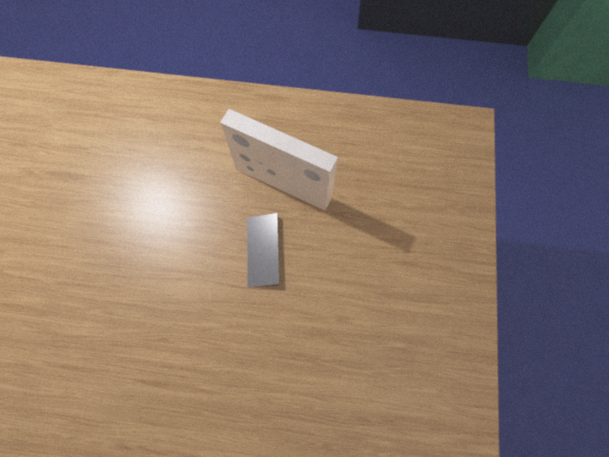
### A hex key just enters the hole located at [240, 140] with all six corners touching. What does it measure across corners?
3.5 centimeters

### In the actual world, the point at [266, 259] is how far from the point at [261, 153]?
19.5 centimeters

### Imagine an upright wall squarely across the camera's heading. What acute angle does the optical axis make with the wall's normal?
71 degrees

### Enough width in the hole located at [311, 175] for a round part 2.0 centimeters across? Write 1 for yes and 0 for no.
1

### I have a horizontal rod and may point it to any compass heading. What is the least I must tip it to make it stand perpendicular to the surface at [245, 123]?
90 degrees

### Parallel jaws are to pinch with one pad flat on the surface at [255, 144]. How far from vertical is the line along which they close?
90 degrees

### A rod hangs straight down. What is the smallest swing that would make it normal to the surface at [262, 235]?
16 degrees

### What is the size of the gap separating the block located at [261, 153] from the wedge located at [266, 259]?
5.2 centimeters

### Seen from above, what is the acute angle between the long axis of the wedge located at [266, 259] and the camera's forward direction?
3 degrees

